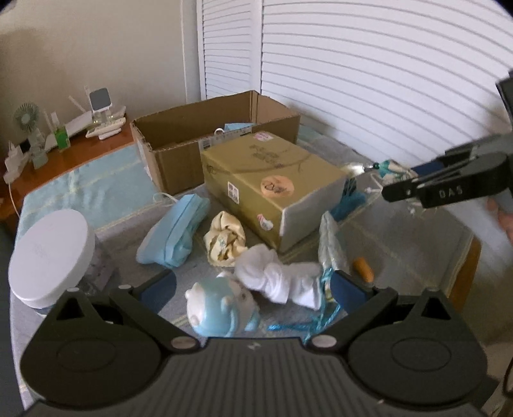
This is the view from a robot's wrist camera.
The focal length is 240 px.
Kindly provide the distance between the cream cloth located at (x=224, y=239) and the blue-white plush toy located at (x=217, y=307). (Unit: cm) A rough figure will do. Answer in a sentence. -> From the cream cloth located at (x=224, y=239) to the blue-white plush toy located at (x=217, y=307) it is 8 cm.
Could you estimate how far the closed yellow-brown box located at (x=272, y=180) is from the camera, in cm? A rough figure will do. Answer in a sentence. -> Relative to the camera, the closed yellow-brown box located at (x=272, y=180) sits at a depth of 22 cm.
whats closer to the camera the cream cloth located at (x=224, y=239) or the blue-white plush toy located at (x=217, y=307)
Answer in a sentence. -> Of the cream cloth located at (x=224, y=239) and the blue-white plush toy located at (x=217, y=307), the one in front from the camera's view is the blue-white plush toy.
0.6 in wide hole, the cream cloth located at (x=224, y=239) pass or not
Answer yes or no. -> no
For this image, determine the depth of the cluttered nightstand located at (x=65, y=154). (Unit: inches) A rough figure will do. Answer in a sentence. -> Measured from the camera, the cluttered nightstand located at (x=65, y=154) is 21 in away.
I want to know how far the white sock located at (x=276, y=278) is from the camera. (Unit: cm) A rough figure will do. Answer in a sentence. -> In this image, the depth of the white sock located at (x=276, y=278) is roughly 16 cm.
